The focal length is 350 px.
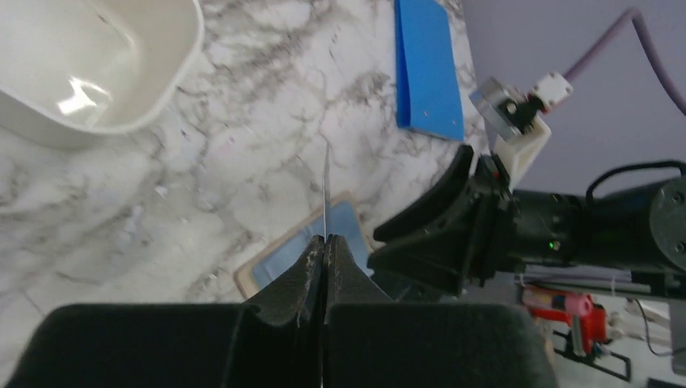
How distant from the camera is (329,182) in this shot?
374 millimetres

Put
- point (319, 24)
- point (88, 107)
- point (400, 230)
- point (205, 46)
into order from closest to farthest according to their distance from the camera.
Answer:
point (88, 107)
point (205, 46)
point (400, 230)
point (319, 24)

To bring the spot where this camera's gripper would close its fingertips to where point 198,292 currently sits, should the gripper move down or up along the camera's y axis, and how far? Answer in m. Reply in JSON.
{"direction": "down", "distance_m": 0.054}

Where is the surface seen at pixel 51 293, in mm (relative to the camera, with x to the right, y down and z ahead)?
(-173, 56, 204)

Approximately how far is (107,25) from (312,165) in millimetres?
197

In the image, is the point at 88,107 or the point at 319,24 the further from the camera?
the point at 319,24

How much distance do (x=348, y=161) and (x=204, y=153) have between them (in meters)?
0.168

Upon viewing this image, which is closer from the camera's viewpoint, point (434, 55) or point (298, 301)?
point (298, 301)

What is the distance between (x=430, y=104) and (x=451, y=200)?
23.5 cm

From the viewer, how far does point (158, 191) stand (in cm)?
24.8

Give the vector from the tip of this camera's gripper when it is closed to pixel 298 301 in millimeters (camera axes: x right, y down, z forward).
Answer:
(-3, 4, -71)

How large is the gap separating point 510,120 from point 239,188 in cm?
21.5

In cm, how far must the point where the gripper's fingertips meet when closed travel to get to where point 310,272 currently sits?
5.0

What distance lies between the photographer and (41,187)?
0.662ft

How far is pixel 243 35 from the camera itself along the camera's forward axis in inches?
11.94

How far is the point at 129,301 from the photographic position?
0.766 feet

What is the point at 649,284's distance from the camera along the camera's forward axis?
0.269 metres

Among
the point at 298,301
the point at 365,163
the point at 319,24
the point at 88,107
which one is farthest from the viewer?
the point at 365,163

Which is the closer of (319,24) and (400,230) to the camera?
(400,230)

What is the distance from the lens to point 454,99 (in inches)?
22.02

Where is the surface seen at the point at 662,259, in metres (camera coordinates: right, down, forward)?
(0.175, 0.034, 0.192)

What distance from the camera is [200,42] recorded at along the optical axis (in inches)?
7.49

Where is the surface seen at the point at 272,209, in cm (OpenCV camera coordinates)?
(-6.7, 1.1, 32.0)

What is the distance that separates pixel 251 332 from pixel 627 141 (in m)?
0.752

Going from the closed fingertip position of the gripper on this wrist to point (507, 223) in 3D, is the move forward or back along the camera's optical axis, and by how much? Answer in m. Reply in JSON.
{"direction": "forward", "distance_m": 0.102}

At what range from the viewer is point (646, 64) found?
0.543 m

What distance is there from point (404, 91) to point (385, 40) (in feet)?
0.235
